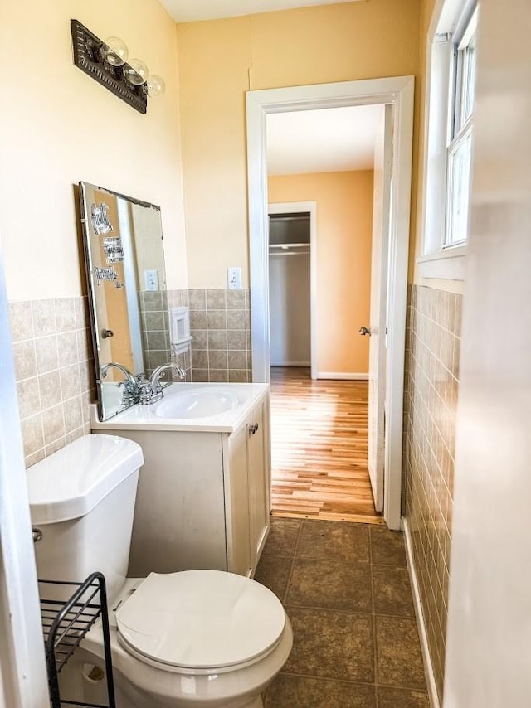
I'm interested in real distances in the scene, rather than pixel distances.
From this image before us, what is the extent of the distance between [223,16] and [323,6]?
1.59 ft

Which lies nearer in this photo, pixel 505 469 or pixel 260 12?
pixel 505 469

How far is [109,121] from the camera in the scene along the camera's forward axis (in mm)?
1757

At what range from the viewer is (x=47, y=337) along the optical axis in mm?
1426

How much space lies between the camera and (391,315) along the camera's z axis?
7.72 ft

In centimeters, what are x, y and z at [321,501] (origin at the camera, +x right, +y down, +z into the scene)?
(33, 88, 277)

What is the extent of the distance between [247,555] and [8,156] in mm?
1642

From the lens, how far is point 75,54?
5.01 ft

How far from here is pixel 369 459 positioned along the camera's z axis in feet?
10.0

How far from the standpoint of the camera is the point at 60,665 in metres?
1.00

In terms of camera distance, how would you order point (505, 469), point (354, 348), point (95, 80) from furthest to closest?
1. point (354, 348)
2. point (95, 80)
3. point (505, 469)

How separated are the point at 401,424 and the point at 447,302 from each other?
3.77 feet

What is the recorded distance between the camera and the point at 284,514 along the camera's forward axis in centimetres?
264

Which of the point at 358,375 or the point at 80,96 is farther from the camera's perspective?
the point at 358,375

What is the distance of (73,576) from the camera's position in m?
1.18

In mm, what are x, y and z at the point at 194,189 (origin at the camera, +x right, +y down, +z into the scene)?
(-374, -868, 2457)

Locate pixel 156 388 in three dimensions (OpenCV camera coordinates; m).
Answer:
(-0.47, 0.15, 2.02)

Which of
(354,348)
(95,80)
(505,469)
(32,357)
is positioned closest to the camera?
(505,469)

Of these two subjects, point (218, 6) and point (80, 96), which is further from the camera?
point (218, 6)

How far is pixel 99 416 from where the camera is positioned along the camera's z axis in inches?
65.8

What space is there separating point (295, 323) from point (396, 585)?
4.63 meters

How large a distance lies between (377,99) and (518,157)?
6.61 feet

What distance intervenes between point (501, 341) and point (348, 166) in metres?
5.01
